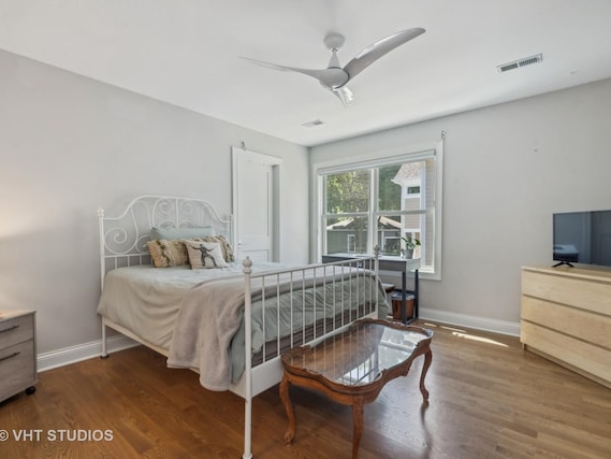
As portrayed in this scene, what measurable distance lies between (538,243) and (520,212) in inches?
14.8

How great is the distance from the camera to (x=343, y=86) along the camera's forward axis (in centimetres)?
227

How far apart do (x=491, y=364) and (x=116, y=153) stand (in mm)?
4029

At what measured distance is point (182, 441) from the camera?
176cm

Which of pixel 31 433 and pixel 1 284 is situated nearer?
pixel 31 433

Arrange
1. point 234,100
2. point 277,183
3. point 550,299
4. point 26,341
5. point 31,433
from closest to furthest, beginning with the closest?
point 31,433, point 26,341, point 550,299, point 234,100, point 277,183

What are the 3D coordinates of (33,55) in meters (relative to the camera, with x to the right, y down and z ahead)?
(-2.22, -1.42, 2.51)

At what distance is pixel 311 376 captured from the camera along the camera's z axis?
5.40 ft

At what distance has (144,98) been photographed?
3264 mm

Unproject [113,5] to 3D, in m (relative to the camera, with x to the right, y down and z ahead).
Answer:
(-1.22, -1.42, 1.96)

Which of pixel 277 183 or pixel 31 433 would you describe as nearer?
pixel 31 433

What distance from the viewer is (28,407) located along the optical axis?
2089mm

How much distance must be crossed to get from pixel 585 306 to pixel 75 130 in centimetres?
461

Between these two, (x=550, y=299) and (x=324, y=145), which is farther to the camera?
(x=324, y=145)

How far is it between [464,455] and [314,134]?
13.4ft

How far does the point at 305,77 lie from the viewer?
2.87 m

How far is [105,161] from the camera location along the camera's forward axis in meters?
2.99

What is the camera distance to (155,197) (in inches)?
131

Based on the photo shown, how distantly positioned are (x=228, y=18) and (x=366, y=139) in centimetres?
296

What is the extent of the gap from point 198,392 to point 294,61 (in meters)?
2.72

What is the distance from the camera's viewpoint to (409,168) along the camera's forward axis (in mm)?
4328

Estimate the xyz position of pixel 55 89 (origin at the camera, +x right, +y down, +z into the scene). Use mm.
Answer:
(-2181, -1217, 2688)

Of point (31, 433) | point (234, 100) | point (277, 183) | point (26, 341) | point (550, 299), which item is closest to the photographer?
point (31, 433)
